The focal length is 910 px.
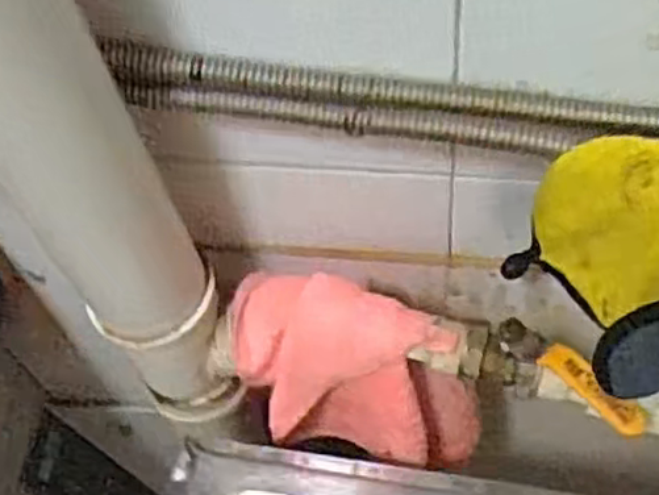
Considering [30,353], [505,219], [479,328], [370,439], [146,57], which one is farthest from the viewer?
[30,353]

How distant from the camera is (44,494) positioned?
36.58 inches

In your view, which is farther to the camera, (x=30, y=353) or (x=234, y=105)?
(x=30, y=353)

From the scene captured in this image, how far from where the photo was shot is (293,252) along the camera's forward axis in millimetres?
639

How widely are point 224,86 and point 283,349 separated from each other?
17.4cm

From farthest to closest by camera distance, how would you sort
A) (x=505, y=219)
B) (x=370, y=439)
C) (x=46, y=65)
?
1. (x=370, y=439)
2. (x=505, y=219)
3. (x=46, y=65)

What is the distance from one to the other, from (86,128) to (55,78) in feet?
0.109

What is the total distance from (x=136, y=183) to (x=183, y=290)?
0.299ft

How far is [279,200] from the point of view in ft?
2.078

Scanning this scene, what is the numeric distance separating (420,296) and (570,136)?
0.231m

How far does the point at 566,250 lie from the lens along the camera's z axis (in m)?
0.489

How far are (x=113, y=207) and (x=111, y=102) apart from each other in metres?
0.065

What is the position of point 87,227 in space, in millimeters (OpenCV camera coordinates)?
(-131, -11, 496)

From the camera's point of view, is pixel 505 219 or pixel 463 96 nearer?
pixel 463 96

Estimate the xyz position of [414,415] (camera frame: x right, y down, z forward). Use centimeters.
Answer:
(5.7, 11.2, 60.8)

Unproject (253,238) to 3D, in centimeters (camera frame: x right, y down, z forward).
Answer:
(-5.4, -0.6, 64.2)

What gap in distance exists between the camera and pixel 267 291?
1.850 ft

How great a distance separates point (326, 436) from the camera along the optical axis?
2.232ft

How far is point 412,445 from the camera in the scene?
635mm

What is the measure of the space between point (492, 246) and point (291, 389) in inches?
6.39

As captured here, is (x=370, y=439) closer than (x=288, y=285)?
No

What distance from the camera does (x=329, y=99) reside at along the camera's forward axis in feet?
1.557

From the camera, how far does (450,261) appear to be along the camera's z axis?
2.025ft
